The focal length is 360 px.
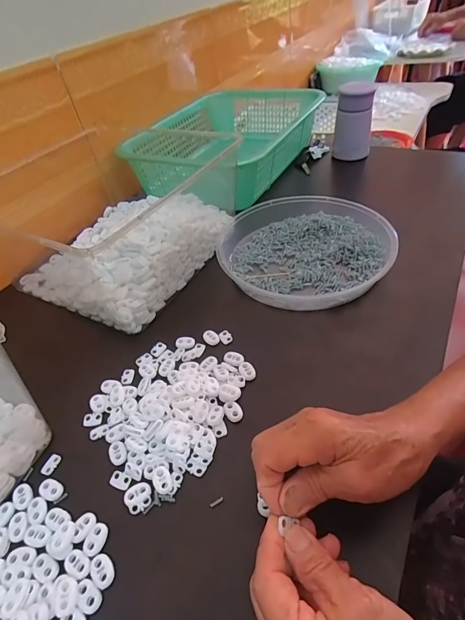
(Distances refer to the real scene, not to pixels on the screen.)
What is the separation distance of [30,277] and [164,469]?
39.8cm

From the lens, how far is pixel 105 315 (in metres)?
0.435

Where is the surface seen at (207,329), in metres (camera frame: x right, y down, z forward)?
(-0.030, 0.024, 0.429)

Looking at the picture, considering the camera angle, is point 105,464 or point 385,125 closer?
point 105,464

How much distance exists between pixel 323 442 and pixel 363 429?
2.8cm

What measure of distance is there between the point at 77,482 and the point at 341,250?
417mm

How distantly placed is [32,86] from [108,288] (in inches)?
14.02

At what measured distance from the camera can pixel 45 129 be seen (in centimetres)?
55.6

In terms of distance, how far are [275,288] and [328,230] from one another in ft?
0.466

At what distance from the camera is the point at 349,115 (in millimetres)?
672

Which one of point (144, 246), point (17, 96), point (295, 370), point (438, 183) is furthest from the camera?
point (438, 183)

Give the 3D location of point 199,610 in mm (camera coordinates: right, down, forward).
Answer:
(-24, 214, 253)

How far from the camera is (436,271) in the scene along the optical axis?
17.83 inches

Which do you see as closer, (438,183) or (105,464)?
(105,464)

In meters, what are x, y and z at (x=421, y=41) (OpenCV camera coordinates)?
(0.813, -1.156, 1.531)

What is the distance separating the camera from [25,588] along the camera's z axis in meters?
0.259

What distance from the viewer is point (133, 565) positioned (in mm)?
269

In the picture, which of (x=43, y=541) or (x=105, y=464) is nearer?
(x=43, y=541)

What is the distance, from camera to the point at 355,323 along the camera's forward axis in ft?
1.356

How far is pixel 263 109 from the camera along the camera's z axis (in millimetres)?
832

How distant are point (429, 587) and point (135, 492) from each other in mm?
269

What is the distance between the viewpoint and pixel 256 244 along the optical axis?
544mm

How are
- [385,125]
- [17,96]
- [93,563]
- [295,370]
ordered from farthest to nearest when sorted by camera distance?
[385,125]
[17,96]
[295,370]
[93,563]
